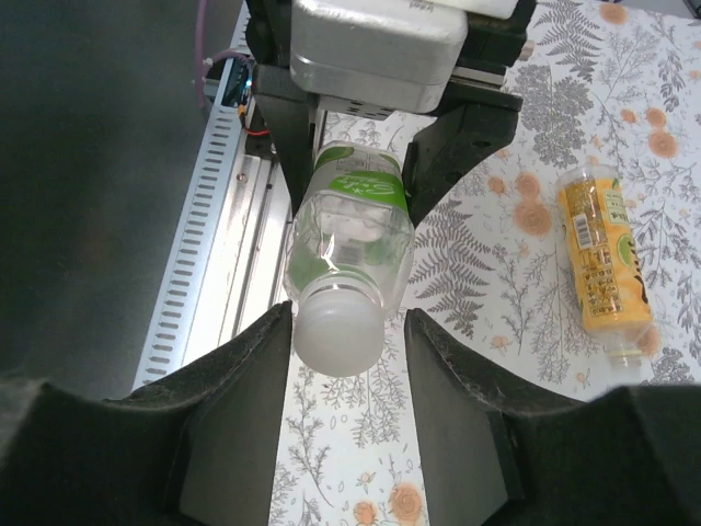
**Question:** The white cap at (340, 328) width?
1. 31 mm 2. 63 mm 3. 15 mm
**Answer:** 1

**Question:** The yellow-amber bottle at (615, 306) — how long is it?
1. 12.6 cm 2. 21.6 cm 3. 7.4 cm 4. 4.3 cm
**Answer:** 2

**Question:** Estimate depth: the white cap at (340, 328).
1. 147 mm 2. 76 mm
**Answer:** 1

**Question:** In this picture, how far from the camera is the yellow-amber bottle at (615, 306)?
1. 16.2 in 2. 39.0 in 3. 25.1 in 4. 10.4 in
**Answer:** 1

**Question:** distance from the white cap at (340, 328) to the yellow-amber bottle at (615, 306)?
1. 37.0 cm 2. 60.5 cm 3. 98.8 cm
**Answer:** 1

